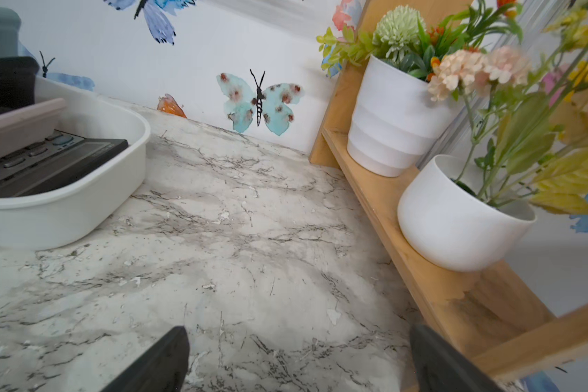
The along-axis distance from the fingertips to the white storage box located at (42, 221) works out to 8.7 cm.
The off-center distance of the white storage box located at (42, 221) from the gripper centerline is 18.9 cm left.
